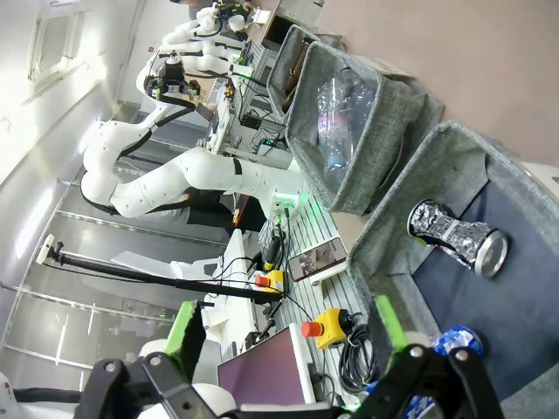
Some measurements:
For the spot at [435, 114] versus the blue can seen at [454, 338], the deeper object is the spot at [435, 114].
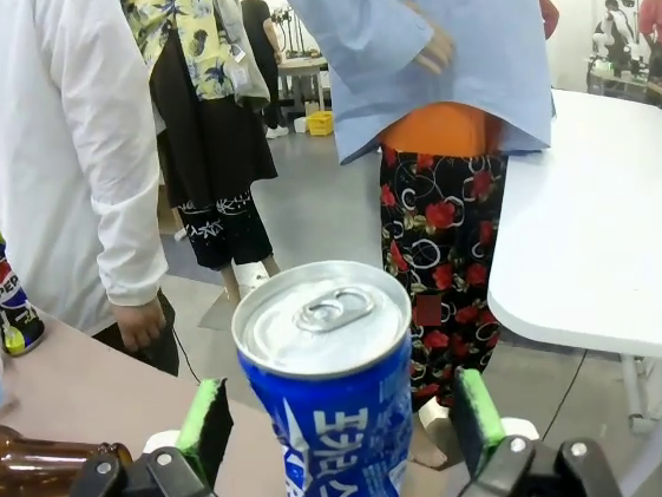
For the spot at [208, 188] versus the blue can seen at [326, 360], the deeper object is the spot at [208, 188].
